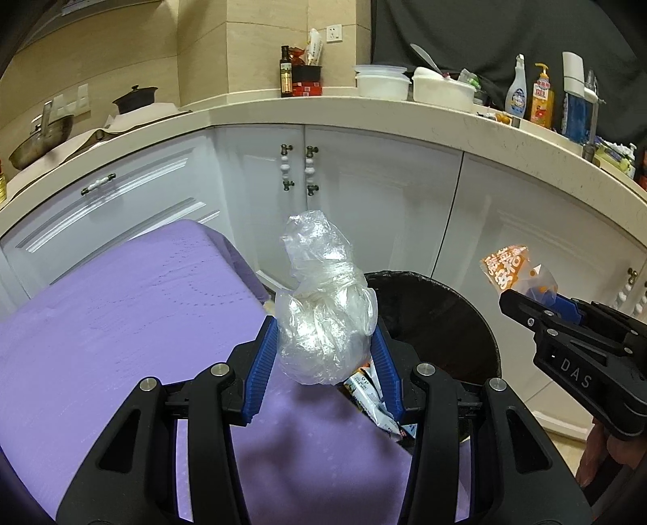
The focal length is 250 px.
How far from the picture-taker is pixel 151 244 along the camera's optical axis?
314mm

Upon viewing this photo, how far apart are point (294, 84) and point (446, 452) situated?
1.111 m

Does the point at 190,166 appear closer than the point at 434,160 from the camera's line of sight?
No

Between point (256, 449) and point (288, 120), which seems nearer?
point (256, 449)

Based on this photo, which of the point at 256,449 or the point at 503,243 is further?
the point at 503,243

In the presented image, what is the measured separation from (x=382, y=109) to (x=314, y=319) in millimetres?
380

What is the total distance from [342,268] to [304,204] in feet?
1.739

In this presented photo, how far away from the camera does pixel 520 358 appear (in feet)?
1.355

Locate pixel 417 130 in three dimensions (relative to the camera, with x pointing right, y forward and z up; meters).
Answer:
(0.147, 0.339, 0.209)

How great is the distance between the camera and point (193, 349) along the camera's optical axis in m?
0.185

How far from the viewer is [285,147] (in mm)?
527

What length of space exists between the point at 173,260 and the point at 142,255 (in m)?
0.069

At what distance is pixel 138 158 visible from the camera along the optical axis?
52.3 cm

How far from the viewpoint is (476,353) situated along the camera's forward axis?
28.6 centimetres

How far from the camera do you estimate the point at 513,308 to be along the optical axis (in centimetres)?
13.1

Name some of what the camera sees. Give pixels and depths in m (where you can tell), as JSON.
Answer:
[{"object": "bin", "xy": [440, 323], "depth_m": 0.354}, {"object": "wrapper", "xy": [509, 270], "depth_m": 0.154}, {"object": "crumpled clear plastic bag", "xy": [323, 306]}, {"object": "purple-covered table", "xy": [121, 323], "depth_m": 0.196}, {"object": "dark bottle", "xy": [286, 72], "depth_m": 0.758}, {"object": "wok", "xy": [39, 141]}]

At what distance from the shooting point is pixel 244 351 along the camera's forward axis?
86 mm

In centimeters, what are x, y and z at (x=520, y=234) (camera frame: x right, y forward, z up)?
(33.3, 32.9, 4.6)
